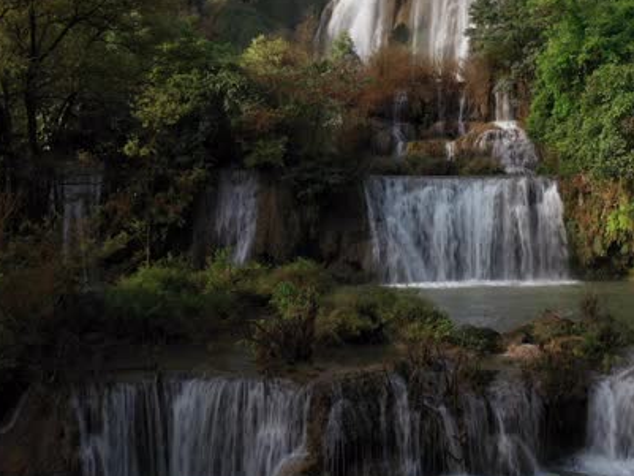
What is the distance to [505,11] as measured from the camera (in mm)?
26019

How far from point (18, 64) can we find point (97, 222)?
12.6 ft

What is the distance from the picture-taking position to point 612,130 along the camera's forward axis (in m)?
19.3

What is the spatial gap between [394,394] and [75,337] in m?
4.74

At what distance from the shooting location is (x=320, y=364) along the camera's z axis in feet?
37.3

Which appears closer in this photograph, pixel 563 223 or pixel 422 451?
pixel 422 451

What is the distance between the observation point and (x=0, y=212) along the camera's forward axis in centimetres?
1257

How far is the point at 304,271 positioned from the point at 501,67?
1336 centimetres

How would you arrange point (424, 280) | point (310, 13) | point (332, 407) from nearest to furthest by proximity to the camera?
point (332, 407) < point (424, 280) < point (310, 13)

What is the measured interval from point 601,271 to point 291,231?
7778 millimetres

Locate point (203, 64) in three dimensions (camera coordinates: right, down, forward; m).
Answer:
(-2.83, -4.35, 20.57)

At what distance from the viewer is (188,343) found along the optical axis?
42.9 feet

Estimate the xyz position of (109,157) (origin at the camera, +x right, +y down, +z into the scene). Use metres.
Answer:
(-4.88, -1.91, 19.71)

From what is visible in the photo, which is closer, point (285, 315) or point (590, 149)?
point (285, 315)

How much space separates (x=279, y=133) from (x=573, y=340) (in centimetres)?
1095

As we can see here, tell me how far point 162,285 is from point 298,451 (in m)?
5.69

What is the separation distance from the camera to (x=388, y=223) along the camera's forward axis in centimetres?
2039

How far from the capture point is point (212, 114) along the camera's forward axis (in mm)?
19798

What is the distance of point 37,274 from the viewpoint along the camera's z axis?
37.4 feet

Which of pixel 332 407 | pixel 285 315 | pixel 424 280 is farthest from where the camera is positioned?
pixel 424 280

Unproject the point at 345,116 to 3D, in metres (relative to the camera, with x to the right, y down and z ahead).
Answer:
(0.83, -3.52, 23.46)

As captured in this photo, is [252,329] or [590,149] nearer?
[252,329]

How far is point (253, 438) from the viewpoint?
1015 centimetres
